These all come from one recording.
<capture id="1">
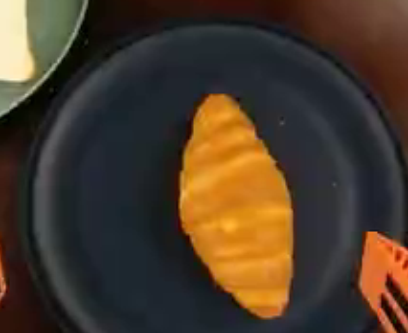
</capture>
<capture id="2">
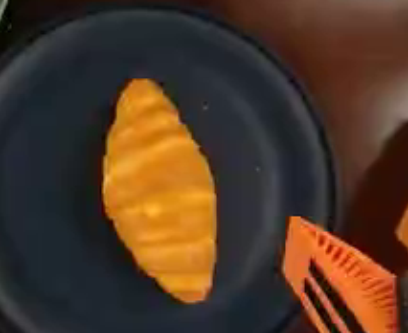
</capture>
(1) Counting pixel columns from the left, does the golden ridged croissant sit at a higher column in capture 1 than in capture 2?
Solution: yes
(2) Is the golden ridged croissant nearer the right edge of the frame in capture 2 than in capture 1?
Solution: no
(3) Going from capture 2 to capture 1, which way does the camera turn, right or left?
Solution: left
